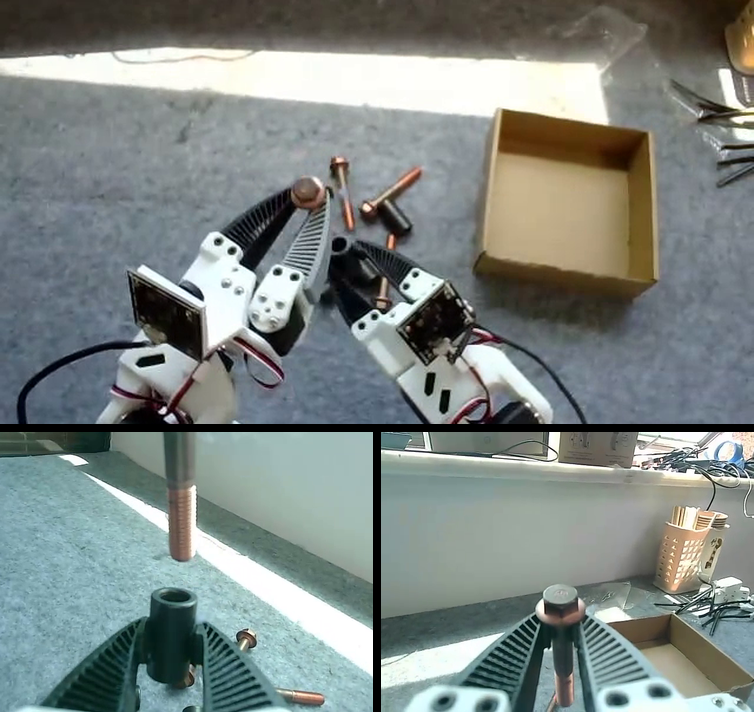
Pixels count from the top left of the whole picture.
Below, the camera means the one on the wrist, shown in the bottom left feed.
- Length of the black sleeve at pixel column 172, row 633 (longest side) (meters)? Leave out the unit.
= 0.040
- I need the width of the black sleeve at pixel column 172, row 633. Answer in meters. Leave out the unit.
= 0.020
